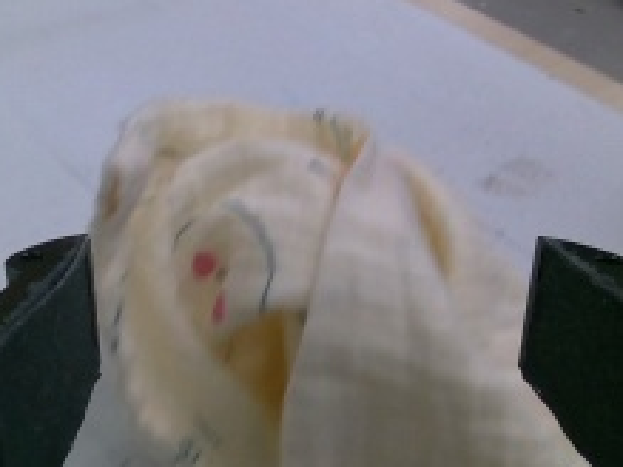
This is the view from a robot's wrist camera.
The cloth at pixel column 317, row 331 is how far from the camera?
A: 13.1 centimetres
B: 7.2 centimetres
A
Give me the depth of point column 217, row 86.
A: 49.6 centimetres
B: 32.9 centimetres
B
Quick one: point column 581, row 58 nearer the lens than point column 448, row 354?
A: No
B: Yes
A
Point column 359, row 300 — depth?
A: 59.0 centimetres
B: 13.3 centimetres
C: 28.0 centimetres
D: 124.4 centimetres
B
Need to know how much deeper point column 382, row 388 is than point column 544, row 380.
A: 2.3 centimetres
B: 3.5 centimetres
B
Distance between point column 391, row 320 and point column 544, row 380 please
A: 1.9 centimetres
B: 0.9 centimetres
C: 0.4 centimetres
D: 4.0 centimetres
D
